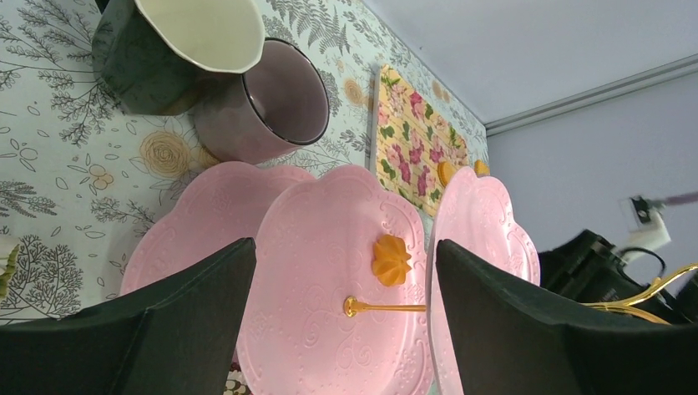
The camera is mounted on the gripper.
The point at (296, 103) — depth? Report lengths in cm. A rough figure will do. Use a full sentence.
Measured from the camera, the point at (296, 103) is 33 cm away.
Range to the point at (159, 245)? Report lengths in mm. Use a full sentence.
The range from the camera to the point at (159, 245) is 252 mm.
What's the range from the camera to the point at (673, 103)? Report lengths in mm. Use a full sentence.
From where the picture was taken, the point at (673, 103) is about 715 mm away.
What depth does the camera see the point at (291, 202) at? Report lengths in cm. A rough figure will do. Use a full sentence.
From where the picture was taken, the point at (291, 202) is about 22 cm away.
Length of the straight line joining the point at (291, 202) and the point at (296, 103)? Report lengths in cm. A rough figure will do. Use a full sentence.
The distance separating the point at (291, 202) and the point at (296, 103) is roughly 15 cm.
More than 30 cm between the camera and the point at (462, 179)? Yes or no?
No.
